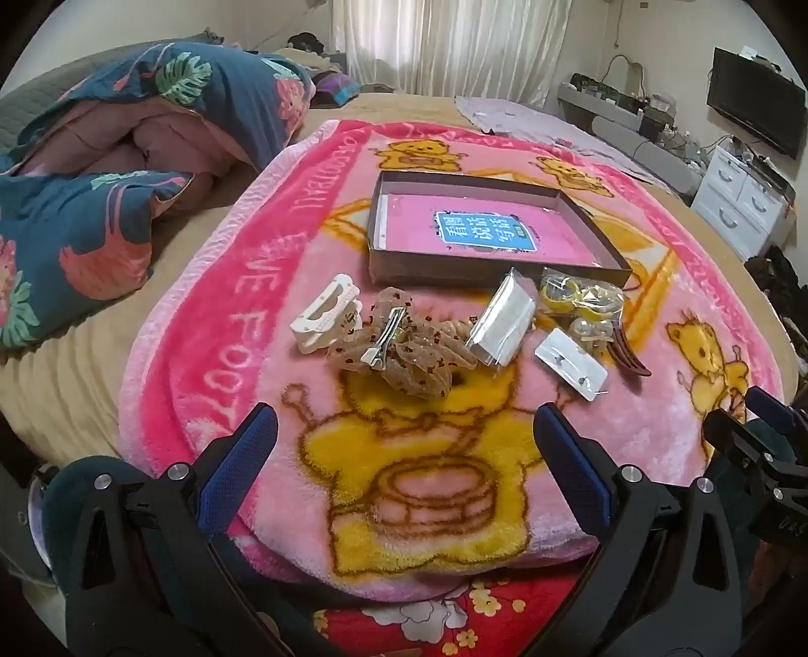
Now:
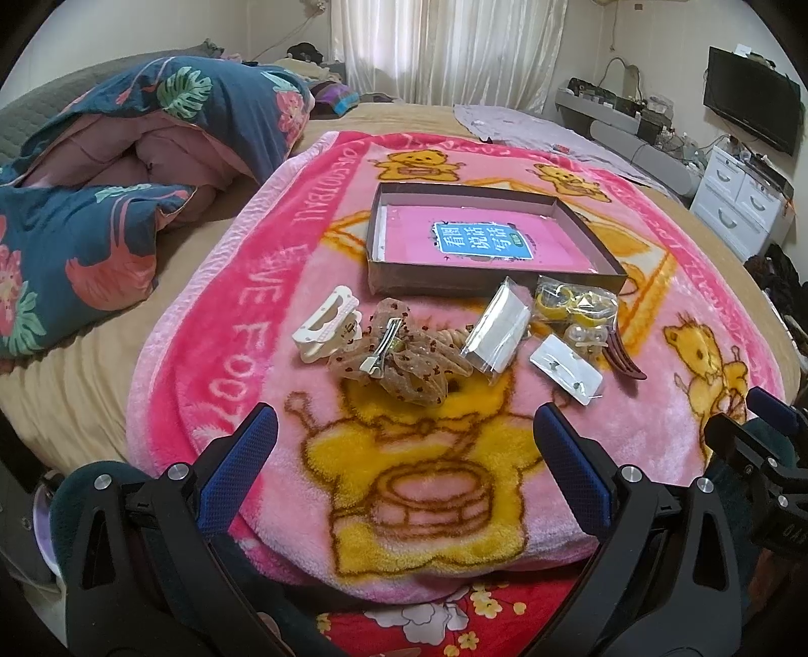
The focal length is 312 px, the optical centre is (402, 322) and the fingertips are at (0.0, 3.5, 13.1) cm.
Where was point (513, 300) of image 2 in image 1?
[519, 292]
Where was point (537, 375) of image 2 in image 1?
[542, 369]
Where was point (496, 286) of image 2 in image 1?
[501, 277]
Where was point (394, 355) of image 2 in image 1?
[397, 346]
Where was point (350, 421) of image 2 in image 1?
[350, 415]
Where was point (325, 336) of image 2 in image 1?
[325, 326]
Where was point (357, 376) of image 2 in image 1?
[358, 367]
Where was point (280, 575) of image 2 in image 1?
[276, 574]
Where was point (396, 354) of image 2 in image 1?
[399, 345]
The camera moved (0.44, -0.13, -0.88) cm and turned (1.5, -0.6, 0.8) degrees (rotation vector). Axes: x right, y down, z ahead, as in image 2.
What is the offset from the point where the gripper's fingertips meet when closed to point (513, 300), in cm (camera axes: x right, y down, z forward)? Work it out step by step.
Same point in image 1: (519, 292)
Lens distortion: small
With the camera's turn undone = (519, 292) rotated by (-1.5, 0.6, -0.8) degrees = (522, 298)
Shift in x = 522 - 513 = 9 px, too small to triangulate
Depth ≈ 25.9 cm
Right of the camera ≈ 9.6 cm
Down from the camera ≈ -1.9 cm
Offset = (right, down, depth) - fingertips = (9.6, -1.9, 25.9) - (0.0, 3.5, 13.1) = (9.6, -5.4, 12.8) cm
Between the fingers? no
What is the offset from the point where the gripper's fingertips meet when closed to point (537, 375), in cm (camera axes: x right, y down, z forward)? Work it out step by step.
Same point in image 1: (542, 369)
Lens distortion: too large to triangulate
Depth ≈ 23.8 cm
Right of the camera ≈ 11.1 cm
Down from the camera ≈ 4.4 cm
Offset = (right, down, depth) - fingertips = (11.1, 4.4, 23.8) - (0.0, 3.5, 13.1) = (11.1, 0.9, 10.7) cm
Between the fingers? no
